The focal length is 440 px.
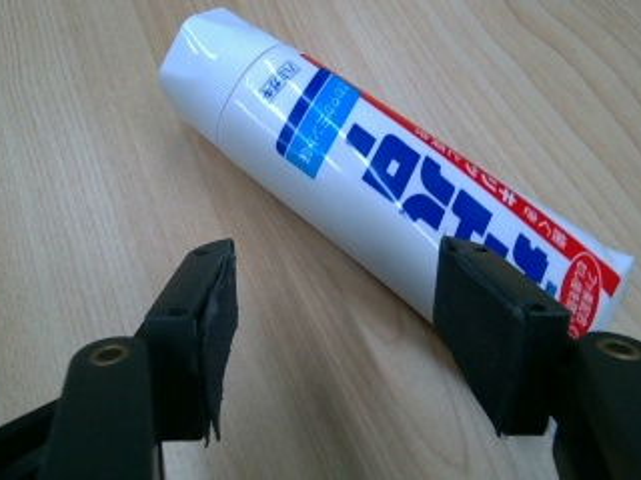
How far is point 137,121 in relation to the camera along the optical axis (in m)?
0.159

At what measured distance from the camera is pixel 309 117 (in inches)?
4.77

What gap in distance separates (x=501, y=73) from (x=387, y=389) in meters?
0.130

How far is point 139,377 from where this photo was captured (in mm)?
59

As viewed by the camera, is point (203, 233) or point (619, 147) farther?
point (619, 147)

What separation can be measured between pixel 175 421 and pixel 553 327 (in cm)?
6.2

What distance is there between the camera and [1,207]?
0.475ft

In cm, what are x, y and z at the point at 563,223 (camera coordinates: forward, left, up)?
(13.3, -7.3, 0.5)

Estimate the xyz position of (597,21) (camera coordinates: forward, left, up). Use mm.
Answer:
(187, -116, 92)

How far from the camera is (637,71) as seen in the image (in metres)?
0.179

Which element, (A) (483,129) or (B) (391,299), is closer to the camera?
(B) (391,299)

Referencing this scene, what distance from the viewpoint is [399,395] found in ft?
0.435

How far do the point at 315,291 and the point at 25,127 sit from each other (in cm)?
12.3

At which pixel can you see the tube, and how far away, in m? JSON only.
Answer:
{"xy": [359, 163], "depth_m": 0.120}

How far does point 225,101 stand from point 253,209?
1.55 inches

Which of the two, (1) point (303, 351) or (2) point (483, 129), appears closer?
(1) point (303, 351)

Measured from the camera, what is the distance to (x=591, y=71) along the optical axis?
17.8 cm

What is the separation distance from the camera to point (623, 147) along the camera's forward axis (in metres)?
0.167
